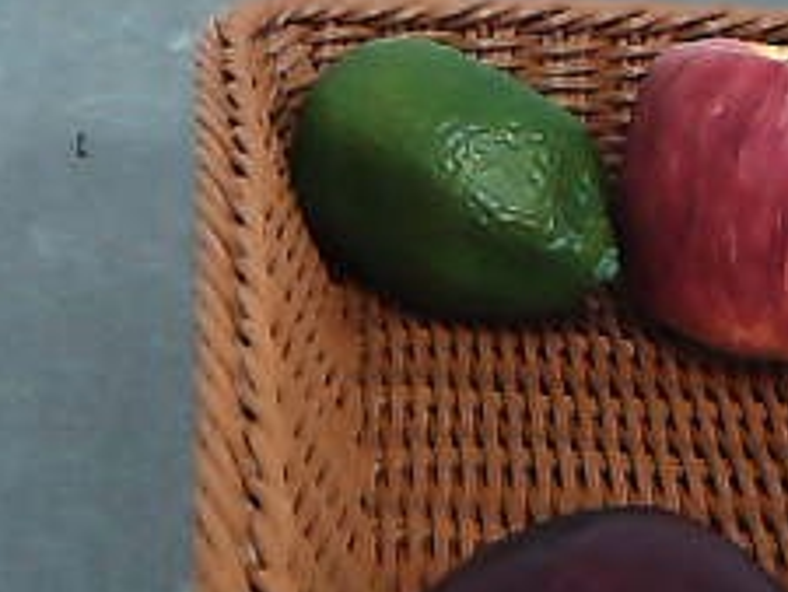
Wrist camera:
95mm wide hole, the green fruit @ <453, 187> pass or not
yes
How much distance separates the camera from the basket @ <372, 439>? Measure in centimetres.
33.8cm
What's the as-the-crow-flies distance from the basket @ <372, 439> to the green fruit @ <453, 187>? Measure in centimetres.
5.9cm
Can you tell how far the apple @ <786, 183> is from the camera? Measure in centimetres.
33.1cm
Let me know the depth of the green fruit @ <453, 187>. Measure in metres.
0.352m
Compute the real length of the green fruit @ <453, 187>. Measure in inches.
3.2in
